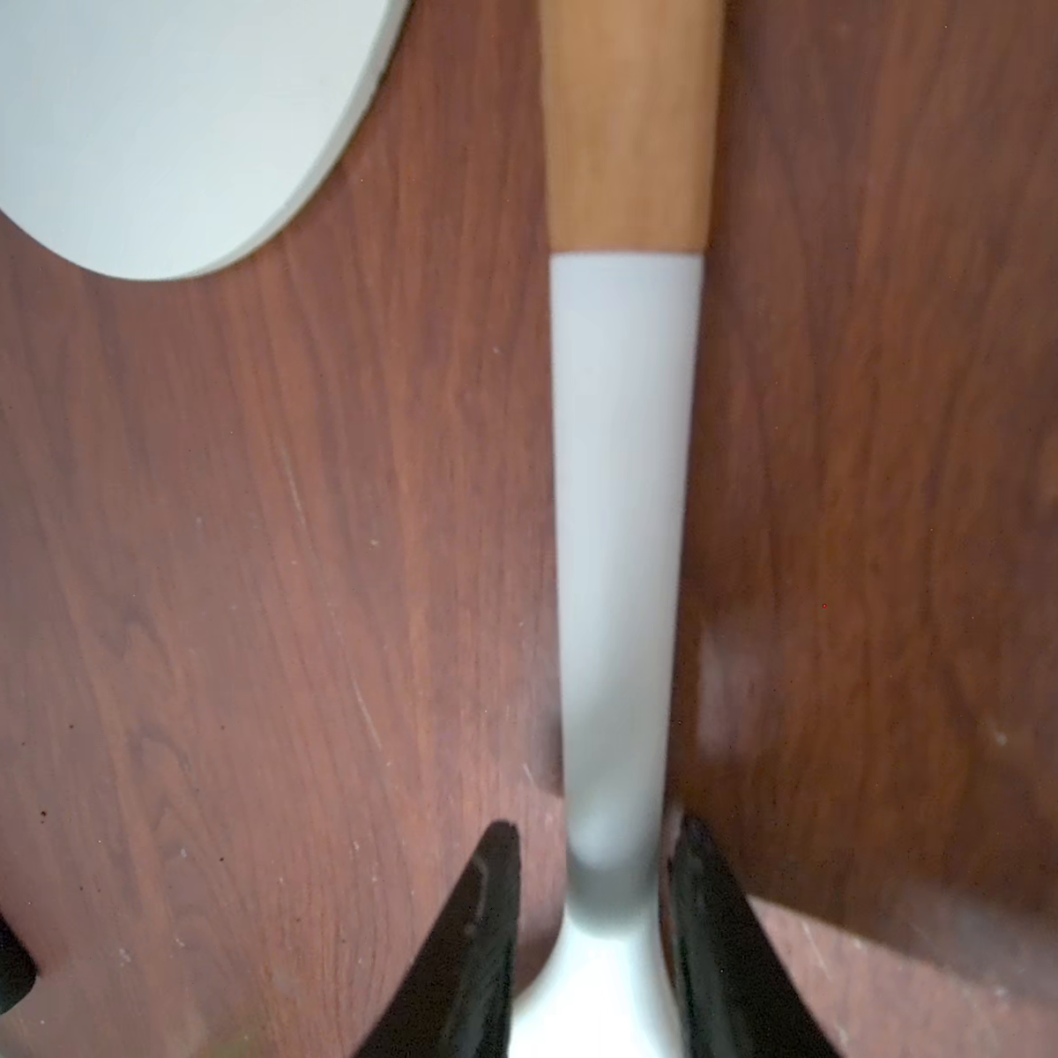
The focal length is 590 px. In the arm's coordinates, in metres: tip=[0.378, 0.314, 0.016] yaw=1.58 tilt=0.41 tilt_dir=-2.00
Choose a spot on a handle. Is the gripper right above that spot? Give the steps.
Handle: pixel (632, 56)
Spot straight below the gripper: (603, 857)
Error right in the image ≈ 0.006 m
Error up in the image ≈ 0.099 m
Image right, in the arm's axes = (cos(yaw), sin(yaw)) = (cos(1.58), sin(1.58)) = (-0.009, 1.000)
Image up, in the arm's axes = (-sin(yaw), cos(yaw)) = (-1.000, -0.009)
Move = error right × image right + error up × image up = 0.006 × (-0.009, 1.000) + 0.099 × (-1.000, -0.009) = (-0.099, 0.005) m
Goal = tip + move = (0.378, 0.314) + (-0.099, 0.005) = (0.279, 0.319) m
Distance to move = √((-0.099)² + 0.005²) = 0.099 m
Lined up (within 0.02 m)? 0.099 ≥ 0.02, so no
